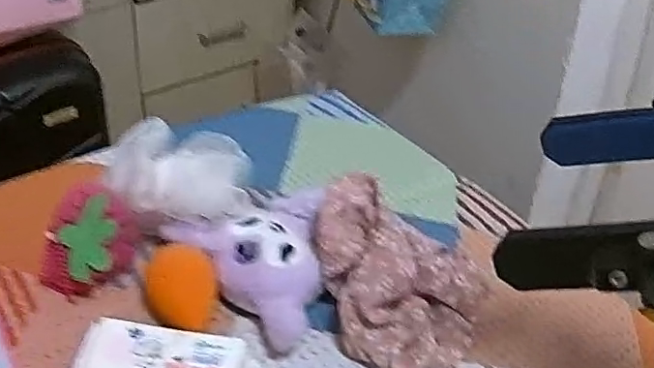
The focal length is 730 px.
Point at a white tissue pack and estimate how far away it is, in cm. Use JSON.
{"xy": [156, 366], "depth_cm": 35.1}
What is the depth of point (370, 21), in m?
0.978
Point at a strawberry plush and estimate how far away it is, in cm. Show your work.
Location: (83, 242)
Edge pixels: (66, 295), (116, 195)
Apparent size = sqrt((116 - 66)^2 + (295 - 195)^2) = 112 px
True size: about 6.4 cm
Distance from the camera = focal length * true size / apparent size = 730 * 6.4 / 112 = 41.7 cm
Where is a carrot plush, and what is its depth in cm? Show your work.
Location: (182, 281)
Edge pixels: (143, 282), (218, 291)
Apparent size = sqrt((218 - 143)^2 + (291 - 282)^2) = 76 px
True size: about 4.1 cm
Distance from the camera = focal length * true size / apparent size = 730 * 4.1 / 76 = 39.4 cm
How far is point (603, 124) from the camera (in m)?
0.228
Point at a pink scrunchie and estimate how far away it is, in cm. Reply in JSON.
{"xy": [395, 285], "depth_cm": 36.5}
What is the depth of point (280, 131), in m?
0.557
